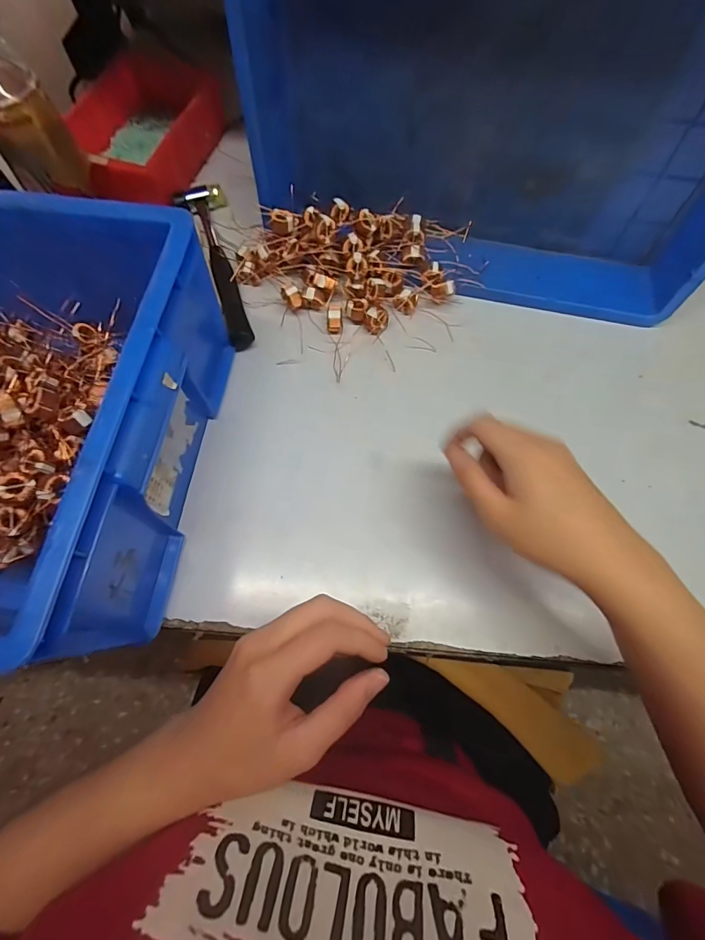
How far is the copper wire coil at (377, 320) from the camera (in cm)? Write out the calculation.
Endpoints: (375, 305), (375, 335)
Real size ≈ 3.2 cm
Apparent size = 335 − 305 = 30 px
Focal length ≈ 400 px
Depth = focal length × real size ÷ apparent size = 400 × 3.2 ÷ 30 = 42.7 cm
